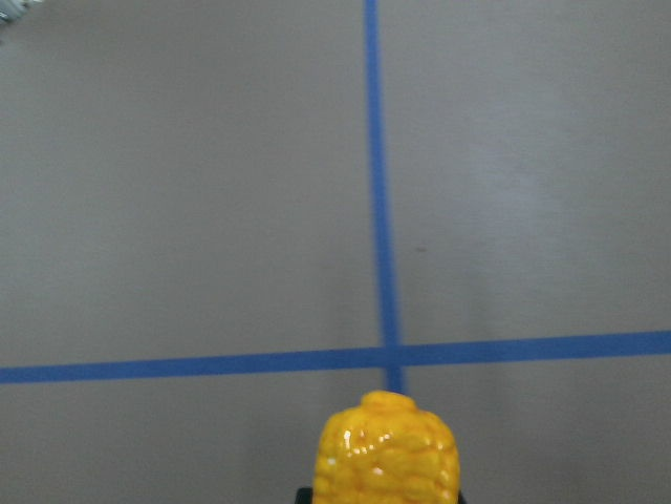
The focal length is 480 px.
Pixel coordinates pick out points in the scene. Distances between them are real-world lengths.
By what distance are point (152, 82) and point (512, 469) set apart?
363mm

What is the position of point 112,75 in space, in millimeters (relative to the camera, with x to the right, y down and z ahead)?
(-185, -145, 400)

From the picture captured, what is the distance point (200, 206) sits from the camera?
32.1cm

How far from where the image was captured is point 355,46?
330 mm

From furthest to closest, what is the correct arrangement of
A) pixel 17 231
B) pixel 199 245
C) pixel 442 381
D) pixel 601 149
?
pixel 17 231 → pixel 199 245 → pixel 601 149 → pixel 442 381

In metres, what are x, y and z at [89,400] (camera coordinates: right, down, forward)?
(-0.149, 0.091, 0.292)

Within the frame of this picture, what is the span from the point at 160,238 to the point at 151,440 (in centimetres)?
12.4

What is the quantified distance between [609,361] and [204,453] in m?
0.208

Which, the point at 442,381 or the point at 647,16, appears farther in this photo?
the point at 647,16

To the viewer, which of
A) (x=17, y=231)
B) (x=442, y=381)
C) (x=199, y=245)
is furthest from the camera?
(x=17, y=231)

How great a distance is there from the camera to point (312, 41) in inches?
13.65

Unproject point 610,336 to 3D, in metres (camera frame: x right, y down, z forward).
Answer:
(0.128, 0.040, 0.225)

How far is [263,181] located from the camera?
0.315 meters

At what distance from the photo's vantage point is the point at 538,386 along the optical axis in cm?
23.3

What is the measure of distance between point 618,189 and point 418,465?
0.196m

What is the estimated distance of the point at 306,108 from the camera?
0.328 m

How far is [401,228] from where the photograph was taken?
0.918 ft

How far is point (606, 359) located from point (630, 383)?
0.014 m

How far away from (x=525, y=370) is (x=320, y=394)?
0.103 meters

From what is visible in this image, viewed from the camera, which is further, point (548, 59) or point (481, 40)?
point (481, 40)

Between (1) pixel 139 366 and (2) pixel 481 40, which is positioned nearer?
(1) pixel 139 366

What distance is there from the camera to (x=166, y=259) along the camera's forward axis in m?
0.312

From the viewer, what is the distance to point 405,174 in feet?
0.971
